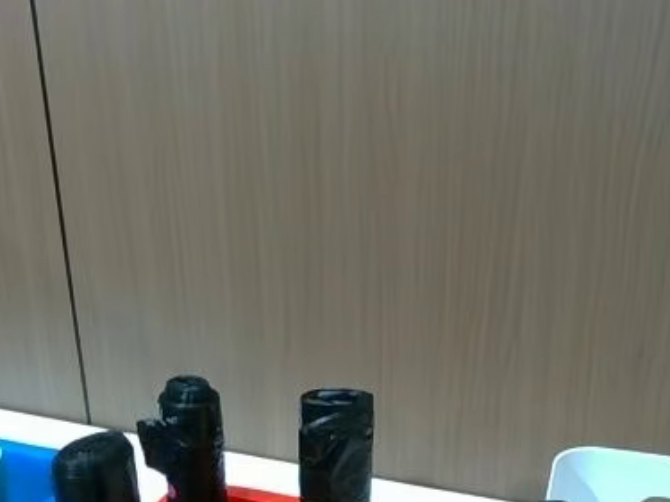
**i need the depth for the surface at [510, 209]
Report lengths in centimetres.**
54 cm

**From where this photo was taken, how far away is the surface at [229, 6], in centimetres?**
59 cm

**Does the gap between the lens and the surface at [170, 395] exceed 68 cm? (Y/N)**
N

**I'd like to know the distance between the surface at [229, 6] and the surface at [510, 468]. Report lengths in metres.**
0.45 m

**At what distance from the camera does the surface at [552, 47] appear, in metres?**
0.51 m

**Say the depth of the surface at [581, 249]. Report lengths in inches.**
21 in

